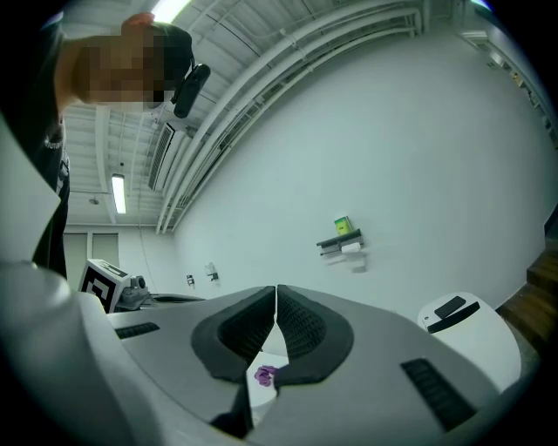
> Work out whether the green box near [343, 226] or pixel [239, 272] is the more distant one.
I'd go with pixel [239, 272].
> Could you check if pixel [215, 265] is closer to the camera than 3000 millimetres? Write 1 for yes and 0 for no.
1
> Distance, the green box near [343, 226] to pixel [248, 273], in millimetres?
They're about 1101 millimetres apart.
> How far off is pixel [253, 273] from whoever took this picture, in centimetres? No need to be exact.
Close to 134 centimetres.
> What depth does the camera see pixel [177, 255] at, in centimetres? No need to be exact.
The depth is 313 centimetres.
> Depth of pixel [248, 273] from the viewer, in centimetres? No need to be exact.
I'd estimate 139 centimetres.
